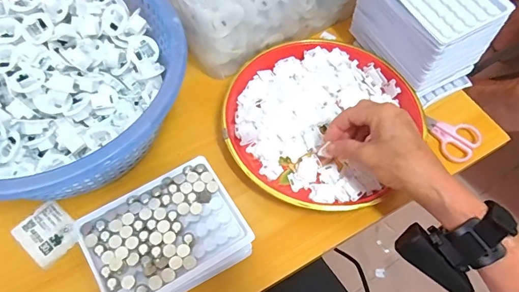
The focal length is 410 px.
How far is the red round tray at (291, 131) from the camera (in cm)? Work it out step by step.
Opposite edges: (222, 125), (425, 125)
True size: about 23.0 cm
Apparent size = 425 - 222 = 203 px
Distance from the camera = focal length * true size / apparent size = 410 * 23.0 / 203 = 46.5 cm
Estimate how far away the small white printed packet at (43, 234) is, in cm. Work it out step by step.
Opposite edges: (26, 252), (69, 215)
True size: about 5.6 cm
Apparent size = sqrt((69 - 26)^2 + (252 - 215)^2) = 57 px
Distance from the camera = focal length * true size / apparent size = 410 * 5.6 / 57 = 40.3 cm
